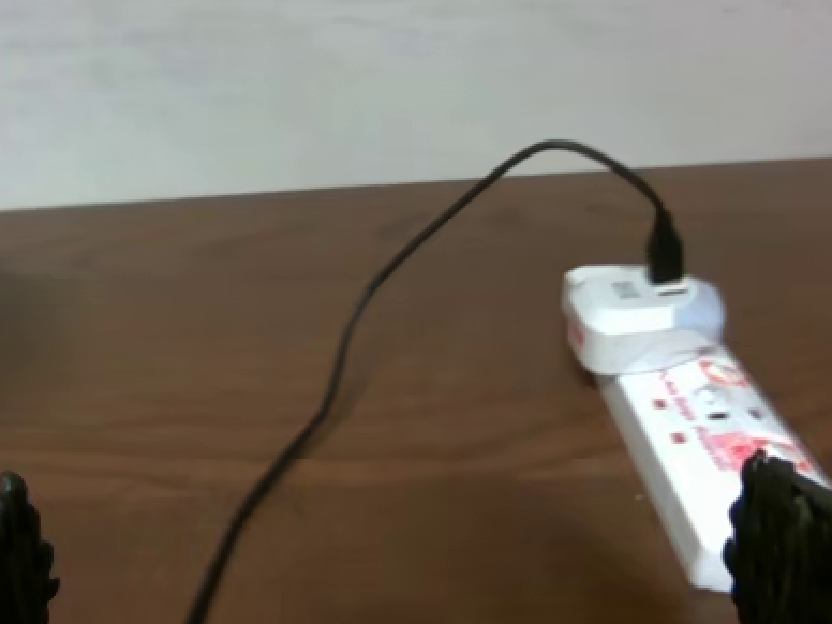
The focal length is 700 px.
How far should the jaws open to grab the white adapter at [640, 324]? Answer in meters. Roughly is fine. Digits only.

0.07

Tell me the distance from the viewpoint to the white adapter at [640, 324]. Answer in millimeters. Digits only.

322

